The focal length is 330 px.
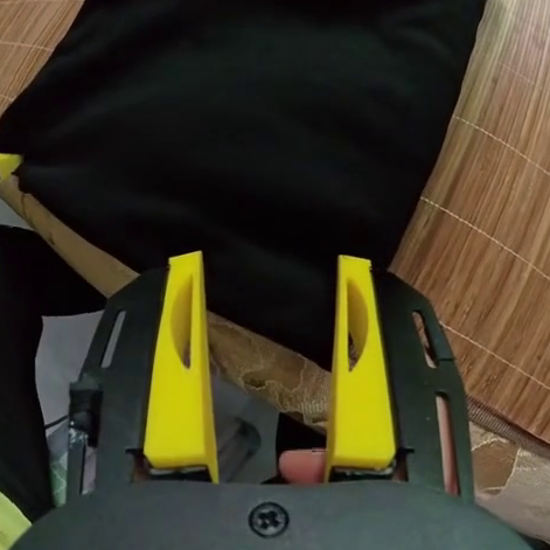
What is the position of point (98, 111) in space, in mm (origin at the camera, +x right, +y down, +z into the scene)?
(-116, -108, 181)

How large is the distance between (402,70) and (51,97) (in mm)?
241

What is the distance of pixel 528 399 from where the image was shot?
0.179 meters

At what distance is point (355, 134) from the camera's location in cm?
14.8

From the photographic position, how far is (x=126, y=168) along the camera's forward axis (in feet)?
0.564

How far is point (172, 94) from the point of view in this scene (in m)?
0.168

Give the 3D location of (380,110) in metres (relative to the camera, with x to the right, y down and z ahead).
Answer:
(0.053, -0.082, 0.146)

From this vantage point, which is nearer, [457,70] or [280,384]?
[457,70]

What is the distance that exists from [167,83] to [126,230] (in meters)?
0.092

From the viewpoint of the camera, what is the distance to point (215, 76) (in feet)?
0.538

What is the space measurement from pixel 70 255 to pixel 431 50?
310mm

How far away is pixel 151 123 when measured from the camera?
0.168m

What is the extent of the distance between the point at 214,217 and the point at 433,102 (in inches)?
5.16

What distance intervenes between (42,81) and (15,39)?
208mm

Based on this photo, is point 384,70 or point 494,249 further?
point 494,249

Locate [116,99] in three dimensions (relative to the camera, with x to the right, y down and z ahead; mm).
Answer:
(-103, -113, 179)

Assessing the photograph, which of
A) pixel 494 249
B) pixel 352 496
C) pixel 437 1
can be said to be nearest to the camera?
pixel 352 496

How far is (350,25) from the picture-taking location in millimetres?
151

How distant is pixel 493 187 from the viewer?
0.186 metres

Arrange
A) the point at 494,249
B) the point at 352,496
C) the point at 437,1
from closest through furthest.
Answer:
the point at 352,496 → the point at 437,1 → the point at 494,249

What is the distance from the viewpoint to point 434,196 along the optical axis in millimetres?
193

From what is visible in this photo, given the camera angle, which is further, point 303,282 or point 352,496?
point 303,282

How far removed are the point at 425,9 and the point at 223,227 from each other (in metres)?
0.173
